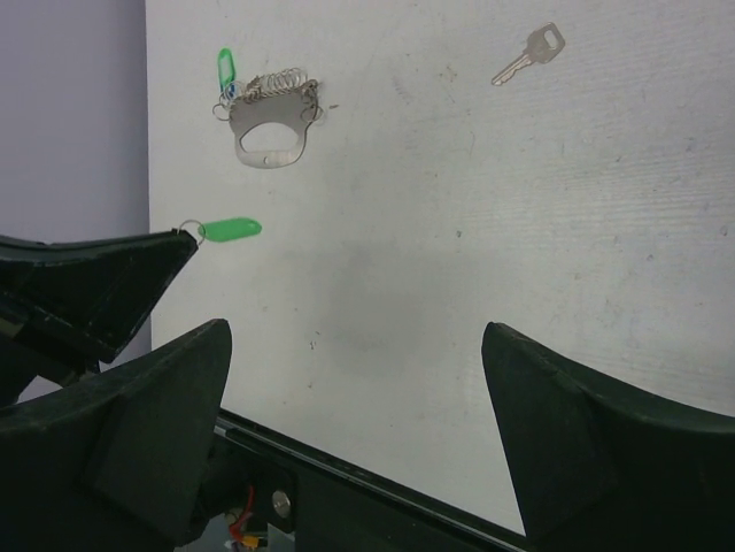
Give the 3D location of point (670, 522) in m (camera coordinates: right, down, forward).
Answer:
(0.043, 0.035, 0.063)

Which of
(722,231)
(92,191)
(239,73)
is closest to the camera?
(722,231)

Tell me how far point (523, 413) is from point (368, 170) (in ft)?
1.080

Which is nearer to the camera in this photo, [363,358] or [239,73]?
[363,358]

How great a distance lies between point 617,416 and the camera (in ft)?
0.240

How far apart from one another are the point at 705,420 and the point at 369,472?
0.399 m

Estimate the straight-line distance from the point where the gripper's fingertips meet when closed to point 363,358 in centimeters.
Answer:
28.3

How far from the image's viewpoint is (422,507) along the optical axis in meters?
0.389

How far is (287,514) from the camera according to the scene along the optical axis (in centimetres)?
49.1

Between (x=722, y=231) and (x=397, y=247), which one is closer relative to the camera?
(x=722, y=231)

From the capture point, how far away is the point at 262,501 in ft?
1.702

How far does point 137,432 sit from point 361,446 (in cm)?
37.1

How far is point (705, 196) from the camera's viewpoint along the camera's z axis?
25.5 centimetres

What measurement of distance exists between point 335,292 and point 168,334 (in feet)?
1.167

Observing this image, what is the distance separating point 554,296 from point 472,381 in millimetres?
93

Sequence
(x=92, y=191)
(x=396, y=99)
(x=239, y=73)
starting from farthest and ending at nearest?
(x=92, y=191), (x=239, y=73), (x=396, y=99)

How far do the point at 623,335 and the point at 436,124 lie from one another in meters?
0.208

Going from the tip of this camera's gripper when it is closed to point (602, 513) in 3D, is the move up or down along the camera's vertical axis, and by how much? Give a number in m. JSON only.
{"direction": "down", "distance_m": 0.022}

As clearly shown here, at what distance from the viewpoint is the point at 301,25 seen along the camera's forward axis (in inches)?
18.28

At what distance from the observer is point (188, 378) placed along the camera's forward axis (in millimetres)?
113

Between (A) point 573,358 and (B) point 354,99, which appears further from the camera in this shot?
(B) point 354,99

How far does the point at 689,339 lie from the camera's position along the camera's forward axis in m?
0.263

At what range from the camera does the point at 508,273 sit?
0.332 meters

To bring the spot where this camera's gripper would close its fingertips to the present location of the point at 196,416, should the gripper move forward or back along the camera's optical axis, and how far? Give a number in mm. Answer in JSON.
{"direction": "back", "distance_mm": 30}

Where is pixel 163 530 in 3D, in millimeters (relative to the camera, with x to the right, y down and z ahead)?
(-45, 57, 99)

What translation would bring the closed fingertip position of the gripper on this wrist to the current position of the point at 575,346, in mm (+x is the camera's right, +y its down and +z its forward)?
(145, 30, 154)

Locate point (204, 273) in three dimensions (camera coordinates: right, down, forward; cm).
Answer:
(-21.2, -0.2, 59.9)
